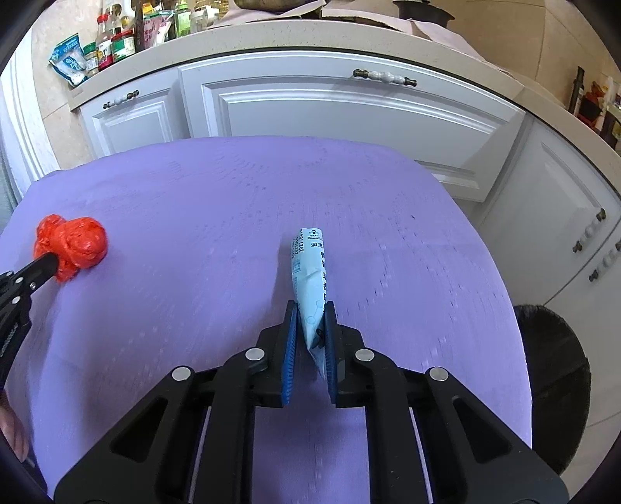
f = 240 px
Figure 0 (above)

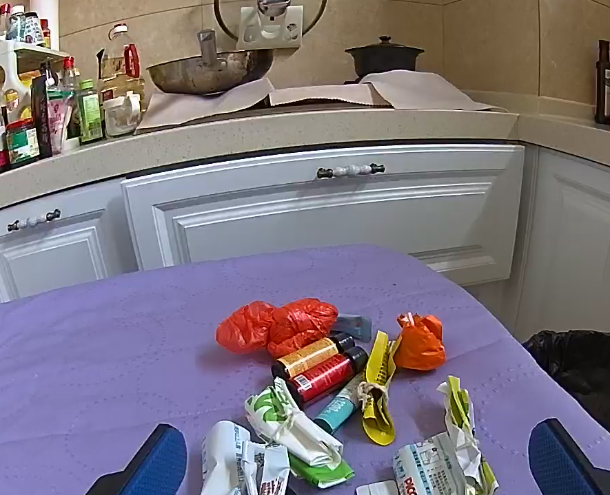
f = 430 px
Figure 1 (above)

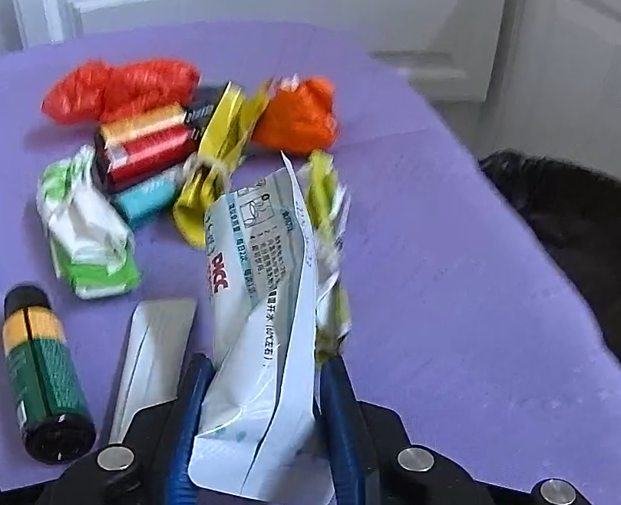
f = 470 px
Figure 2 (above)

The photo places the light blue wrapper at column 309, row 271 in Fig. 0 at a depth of 5in.
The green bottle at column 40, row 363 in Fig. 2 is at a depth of 5in.
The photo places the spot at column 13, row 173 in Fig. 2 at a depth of 10in.
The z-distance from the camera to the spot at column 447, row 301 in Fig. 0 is 5in.
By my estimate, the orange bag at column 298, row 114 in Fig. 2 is 9in from the camera.
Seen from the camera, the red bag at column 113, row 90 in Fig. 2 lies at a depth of 10in.
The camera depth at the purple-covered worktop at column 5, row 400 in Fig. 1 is 12in.
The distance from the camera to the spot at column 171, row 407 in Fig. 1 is 12in.
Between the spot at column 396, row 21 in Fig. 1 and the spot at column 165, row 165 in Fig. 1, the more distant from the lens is the spot at column 396, row 21 in Fig. 1.
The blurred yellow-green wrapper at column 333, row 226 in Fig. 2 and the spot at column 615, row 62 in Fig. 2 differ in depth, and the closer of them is the blurred yellow-green wrapper at column 333, row 226 in Fig. 2.
